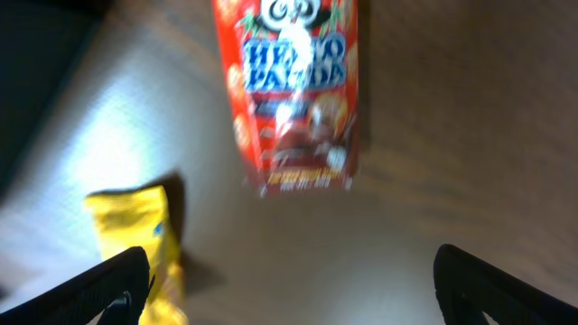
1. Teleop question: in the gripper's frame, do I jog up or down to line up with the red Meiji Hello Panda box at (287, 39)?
Move the gripper up.
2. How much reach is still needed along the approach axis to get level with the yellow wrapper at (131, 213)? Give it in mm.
103 mm or so.
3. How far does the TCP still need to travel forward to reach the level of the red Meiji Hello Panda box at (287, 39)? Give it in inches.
Around 3.7 in forward.
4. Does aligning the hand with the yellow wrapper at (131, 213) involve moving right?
no
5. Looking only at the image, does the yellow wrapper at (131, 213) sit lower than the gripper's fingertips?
No.
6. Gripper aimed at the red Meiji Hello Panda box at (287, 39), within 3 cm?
no
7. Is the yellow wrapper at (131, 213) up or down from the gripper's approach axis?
The gripper should go down.
